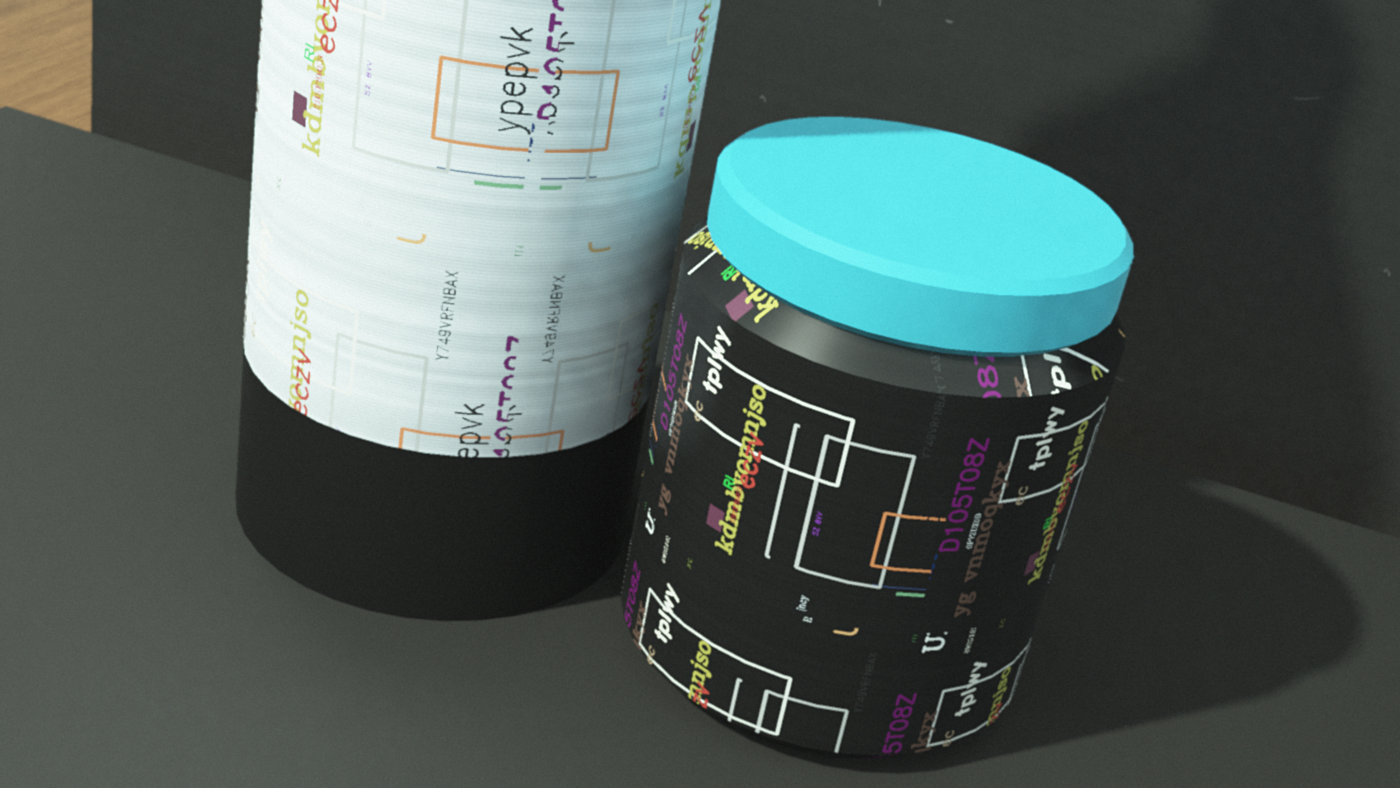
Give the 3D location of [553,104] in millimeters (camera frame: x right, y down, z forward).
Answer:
(-26, -52, 315)

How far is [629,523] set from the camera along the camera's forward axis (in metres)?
0.410

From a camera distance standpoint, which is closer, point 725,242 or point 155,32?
point 725,242

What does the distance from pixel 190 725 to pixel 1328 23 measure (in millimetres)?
347

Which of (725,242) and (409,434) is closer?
(725,242)

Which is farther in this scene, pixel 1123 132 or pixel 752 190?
pixel 1123 132

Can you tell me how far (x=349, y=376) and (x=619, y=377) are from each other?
0.178 feet

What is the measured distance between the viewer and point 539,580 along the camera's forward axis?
370 mm

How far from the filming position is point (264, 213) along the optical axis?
0.345 meters

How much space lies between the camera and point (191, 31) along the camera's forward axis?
0.602 m

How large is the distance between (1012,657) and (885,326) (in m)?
0.085

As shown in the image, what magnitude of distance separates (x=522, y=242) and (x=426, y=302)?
0.022m

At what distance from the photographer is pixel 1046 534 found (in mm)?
334

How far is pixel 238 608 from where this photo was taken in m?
0.357

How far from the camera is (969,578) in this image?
325mm

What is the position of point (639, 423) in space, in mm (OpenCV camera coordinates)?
(-13, 6, 379)

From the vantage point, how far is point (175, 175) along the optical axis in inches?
21.23

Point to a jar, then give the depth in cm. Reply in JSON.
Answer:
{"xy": [870, 432], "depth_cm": 30.8}
